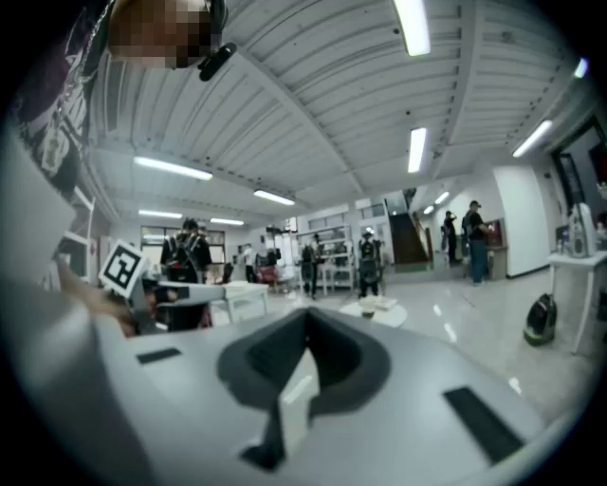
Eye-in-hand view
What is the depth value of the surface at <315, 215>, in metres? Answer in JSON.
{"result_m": 6.186}
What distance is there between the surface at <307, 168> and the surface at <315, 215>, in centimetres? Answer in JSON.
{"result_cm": 338.4}
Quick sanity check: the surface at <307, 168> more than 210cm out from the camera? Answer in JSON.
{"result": true}
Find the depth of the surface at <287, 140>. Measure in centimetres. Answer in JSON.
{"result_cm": 198.1}
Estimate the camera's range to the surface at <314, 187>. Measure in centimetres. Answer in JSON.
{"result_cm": 380.2}
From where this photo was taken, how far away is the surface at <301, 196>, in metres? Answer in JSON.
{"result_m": 4.373}
